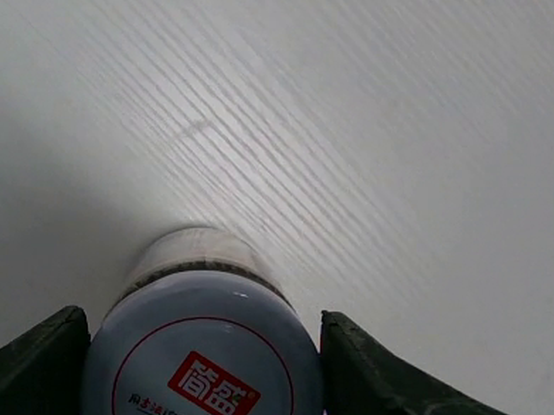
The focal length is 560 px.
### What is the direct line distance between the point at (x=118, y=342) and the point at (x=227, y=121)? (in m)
approximately 0.121 m

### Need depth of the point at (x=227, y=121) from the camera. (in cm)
approximately 22.3 cm

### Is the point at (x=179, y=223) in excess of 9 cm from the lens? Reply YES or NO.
YES

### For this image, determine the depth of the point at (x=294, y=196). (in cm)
approximately 23.3 cm

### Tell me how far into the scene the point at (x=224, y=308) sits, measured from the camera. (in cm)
approximately 12.5 cm

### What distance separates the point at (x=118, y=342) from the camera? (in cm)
approximately 12.2 cm

